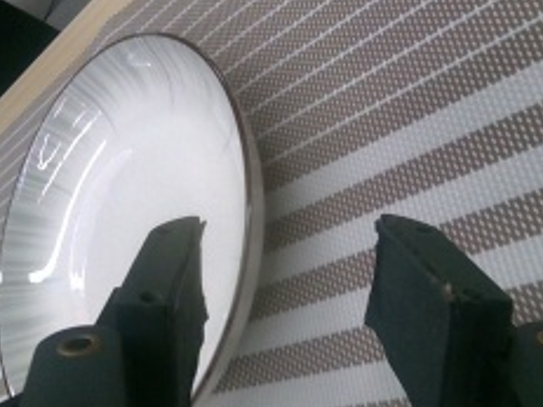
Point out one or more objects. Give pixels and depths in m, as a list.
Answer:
- placemat (511, 114): 0.146 m
- plate (121, 184): 0.257 m

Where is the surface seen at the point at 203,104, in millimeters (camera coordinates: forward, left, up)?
(218, 29, 42)

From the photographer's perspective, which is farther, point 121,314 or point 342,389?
point 342,389

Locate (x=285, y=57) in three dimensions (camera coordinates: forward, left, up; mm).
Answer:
(206, -5, 58)

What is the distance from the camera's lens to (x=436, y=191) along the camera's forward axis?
155 millimetres

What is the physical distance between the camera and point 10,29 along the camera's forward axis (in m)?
1.41

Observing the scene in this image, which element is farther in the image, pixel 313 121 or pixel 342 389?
pixel 313 121

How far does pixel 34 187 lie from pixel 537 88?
0.24 metres

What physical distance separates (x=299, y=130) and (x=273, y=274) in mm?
54

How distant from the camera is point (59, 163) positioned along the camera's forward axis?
0.882 feet

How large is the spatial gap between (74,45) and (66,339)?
31.2 cm

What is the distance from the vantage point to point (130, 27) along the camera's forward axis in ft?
0.95

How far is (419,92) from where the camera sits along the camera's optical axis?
16.6cm

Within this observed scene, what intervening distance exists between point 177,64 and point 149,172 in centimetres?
5.6

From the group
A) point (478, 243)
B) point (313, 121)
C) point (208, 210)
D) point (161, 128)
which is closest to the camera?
point (478, 243)

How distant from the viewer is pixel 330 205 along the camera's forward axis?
0.586ft

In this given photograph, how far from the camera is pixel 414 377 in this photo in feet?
0.28

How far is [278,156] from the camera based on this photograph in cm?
19.7
